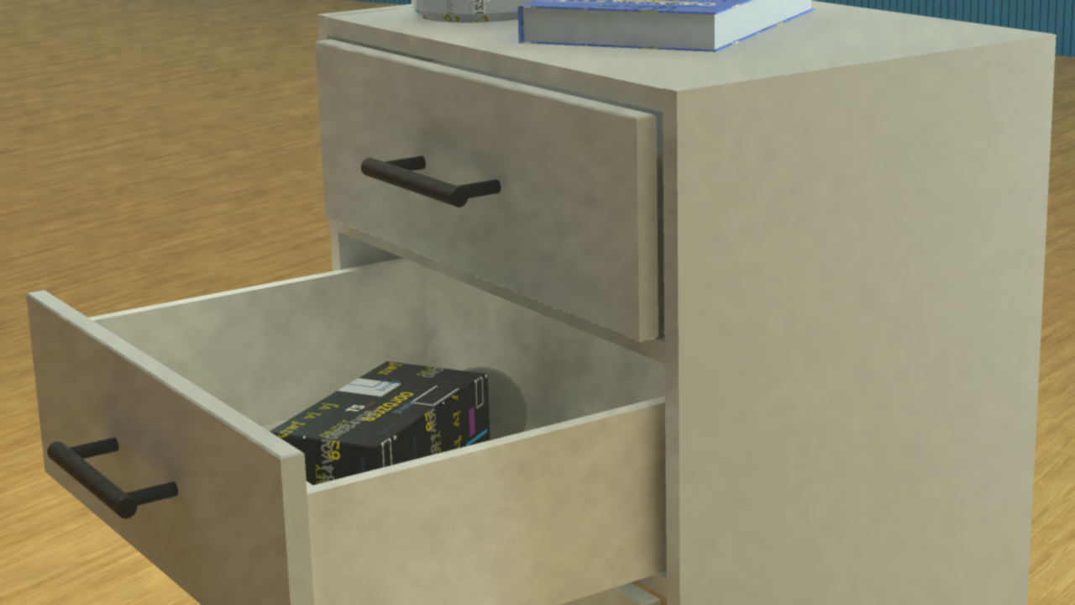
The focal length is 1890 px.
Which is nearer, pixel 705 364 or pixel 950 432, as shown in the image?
pixel 705 364

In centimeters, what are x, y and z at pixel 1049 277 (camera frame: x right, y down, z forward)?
(67.6, -3.3, 249.4)

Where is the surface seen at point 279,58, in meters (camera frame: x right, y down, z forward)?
(-0.612, -0.579, 4.480)

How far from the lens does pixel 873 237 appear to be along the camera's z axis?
100.1 centimetres

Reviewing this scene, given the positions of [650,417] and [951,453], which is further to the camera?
[951,453]

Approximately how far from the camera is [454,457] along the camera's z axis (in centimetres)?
90.5

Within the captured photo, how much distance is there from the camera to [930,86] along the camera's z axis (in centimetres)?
99.9

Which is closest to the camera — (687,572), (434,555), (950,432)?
(434,555)

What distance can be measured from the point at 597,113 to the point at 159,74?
3.499m

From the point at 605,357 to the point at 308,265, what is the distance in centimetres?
159.8

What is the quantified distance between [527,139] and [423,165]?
114 mm

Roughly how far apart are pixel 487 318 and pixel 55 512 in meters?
0.764

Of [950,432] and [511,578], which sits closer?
[511,578]

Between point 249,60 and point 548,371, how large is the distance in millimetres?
3441

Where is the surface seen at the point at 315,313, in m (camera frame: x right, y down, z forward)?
(-0.144, 0.007, 1.225)

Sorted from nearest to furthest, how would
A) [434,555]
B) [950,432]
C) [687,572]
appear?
[434,555] < [687,572] < [950,432]

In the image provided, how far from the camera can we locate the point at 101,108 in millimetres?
3895

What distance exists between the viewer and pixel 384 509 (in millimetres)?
889

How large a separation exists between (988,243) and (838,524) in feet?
0.582

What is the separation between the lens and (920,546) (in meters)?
1.075

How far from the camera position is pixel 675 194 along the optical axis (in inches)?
36.28

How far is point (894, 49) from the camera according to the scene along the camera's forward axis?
1014 millimetres

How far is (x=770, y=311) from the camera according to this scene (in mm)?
971
